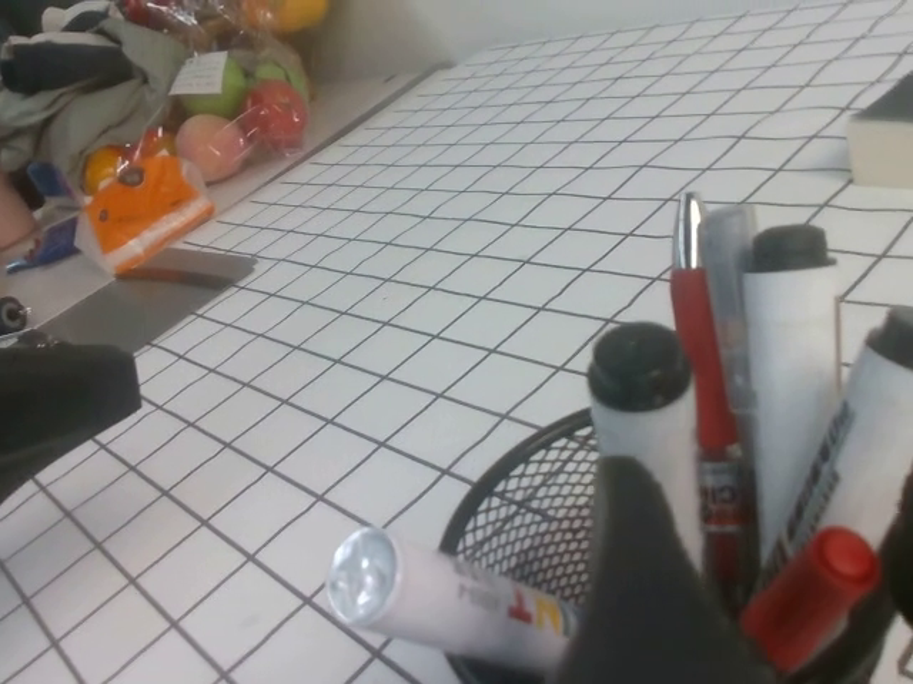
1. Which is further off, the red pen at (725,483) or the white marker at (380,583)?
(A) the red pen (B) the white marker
A
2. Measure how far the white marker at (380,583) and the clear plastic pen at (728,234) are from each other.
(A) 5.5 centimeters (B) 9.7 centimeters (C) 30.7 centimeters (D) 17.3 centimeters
B
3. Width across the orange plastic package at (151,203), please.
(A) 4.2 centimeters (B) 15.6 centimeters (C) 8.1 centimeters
C
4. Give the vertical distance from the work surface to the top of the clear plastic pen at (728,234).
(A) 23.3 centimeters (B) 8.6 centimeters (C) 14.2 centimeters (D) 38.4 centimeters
C
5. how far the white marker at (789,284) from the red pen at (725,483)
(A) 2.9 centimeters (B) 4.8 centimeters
B
